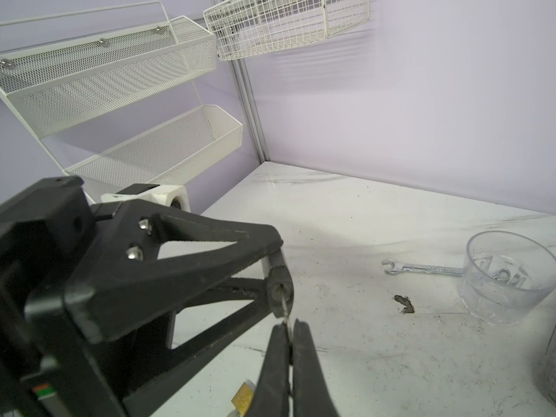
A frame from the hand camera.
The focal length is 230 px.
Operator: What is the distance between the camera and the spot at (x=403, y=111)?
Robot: 472 mm
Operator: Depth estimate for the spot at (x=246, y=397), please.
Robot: 301 mm
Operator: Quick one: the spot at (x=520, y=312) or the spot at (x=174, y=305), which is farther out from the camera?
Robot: The spot at (x=520, y=312)
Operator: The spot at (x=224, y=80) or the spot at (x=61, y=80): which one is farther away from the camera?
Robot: The spot at (x=224, y=80)
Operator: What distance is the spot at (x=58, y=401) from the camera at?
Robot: 82 mm
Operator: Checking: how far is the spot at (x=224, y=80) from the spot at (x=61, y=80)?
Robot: 424 mm
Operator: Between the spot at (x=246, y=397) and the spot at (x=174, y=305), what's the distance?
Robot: 280 mm
